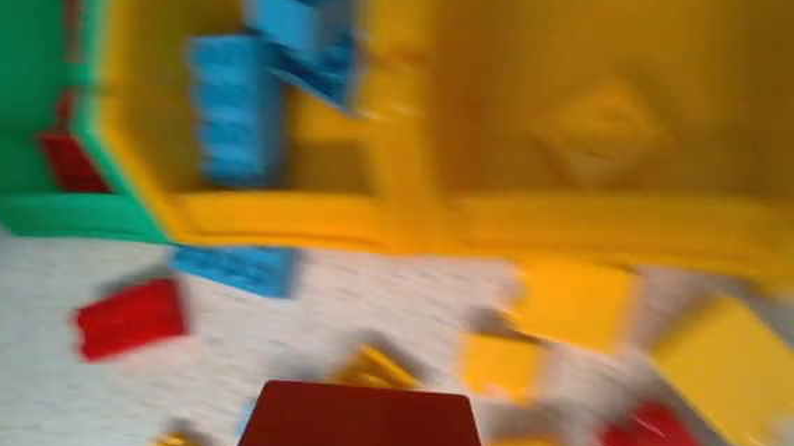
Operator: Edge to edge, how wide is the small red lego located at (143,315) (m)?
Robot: 0.030 m
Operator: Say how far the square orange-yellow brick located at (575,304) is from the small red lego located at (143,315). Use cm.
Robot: 20.5 cm
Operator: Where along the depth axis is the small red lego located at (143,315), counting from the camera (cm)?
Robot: 28.1 cm
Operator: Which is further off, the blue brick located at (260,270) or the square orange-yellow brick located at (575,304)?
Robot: the blue brick
